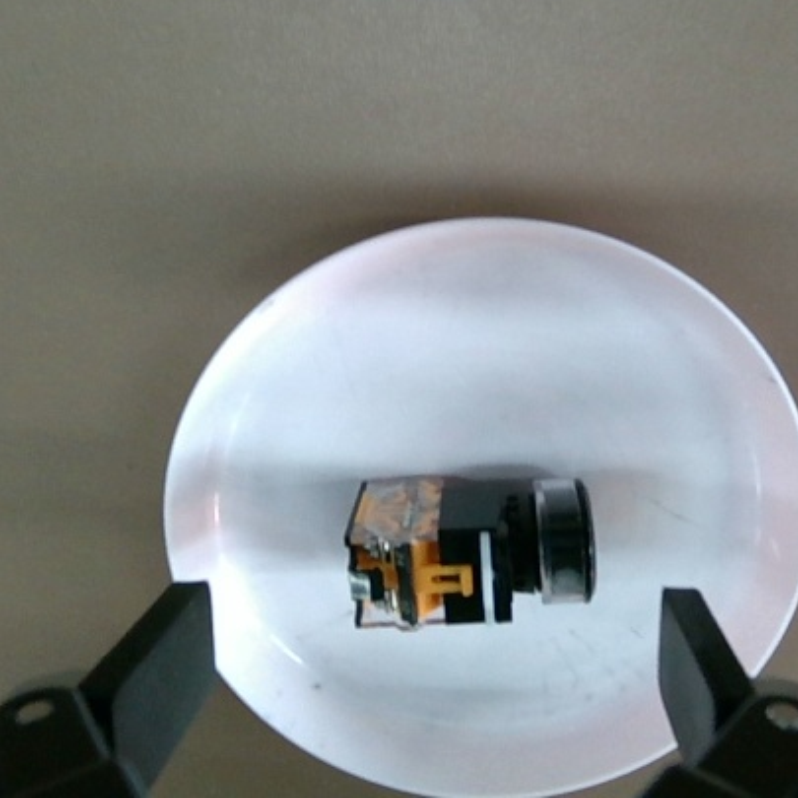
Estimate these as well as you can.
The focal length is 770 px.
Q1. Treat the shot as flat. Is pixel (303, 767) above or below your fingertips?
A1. Below

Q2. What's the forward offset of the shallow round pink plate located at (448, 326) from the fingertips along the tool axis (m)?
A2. 0.060 m

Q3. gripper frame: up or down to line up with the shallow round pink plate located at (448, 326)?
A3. Up

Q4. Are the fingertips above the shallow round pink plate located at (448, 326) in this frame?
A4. No

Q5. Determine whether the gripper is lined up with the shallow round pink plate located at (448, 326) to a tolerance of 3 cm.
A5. No

